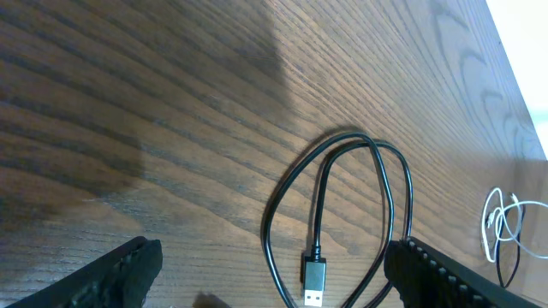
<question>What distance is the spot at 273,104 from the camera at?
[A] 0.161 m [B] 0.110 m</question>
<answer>A</answer>
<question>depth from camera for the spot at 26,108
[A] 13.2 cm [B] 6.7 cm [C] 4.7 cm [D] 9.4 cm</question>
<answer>D</answer>
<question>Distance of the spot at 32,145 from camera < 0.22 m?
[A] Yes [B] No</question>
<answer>A</answer>
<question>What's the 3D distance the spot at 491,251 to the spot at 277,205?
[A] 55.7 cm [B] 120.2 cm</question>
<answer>A</answer>
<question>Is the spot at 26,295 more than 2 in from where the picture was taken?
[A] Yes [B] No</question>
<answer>A</answer>
